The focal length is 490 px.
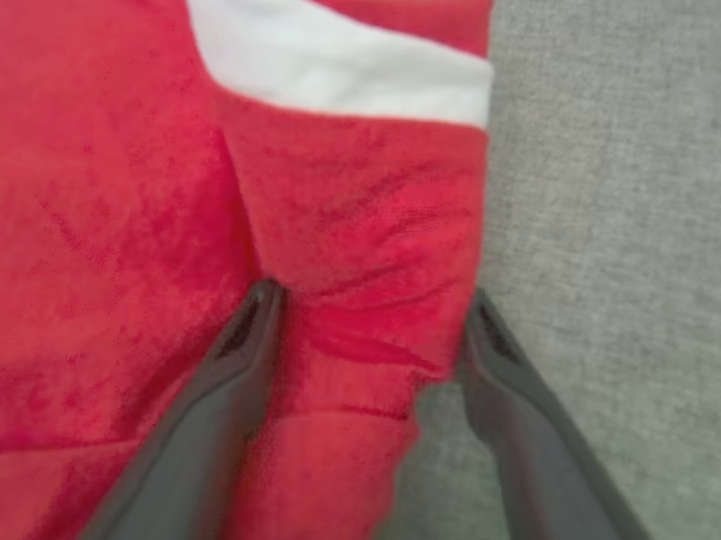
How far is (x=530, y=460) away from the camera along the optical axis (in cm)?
6.8

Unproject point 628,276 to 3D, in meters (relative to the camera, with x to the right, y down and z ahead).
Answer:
(0.052, 0.001, 0.094)

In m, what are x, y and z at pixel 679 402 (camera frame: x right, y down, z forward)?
(0.058, 0.024, 0.085)

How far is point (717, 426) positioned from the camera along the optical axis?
3.27 inches

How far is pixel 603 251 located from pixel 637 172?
0.019 metres

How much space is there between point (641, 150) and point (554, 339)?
0.151 feet

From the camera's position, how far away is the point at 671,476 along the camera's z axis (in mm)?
82

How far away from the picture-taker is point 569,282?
0.313 ft

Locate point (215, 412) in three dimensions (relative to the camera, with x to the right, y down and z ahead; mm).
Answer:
(-22, 22, 74)

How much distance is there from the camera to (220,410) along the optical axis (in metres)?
0.075

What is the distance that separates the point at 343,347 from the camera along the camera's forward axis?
92 mm

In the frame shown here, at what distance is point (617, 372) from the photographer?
8.9 cm

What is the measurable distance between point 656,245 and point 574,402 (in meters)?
0.036

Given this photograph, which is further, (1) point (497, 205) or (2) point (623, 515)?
(1) point (497, 205)

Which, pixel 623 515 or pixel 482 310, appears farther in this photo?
pixel 482 310

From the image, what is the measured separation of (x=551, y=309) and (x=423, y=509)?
0.045 metres

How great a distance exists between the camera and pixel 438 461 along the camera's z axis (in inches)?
3.53

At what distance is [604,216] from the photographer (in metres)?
0.098

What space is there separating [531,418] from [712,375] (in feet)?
0.135

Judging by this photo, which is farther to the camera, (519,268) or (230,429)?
(519,268)

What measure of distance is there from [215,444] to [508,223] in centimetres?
7.0
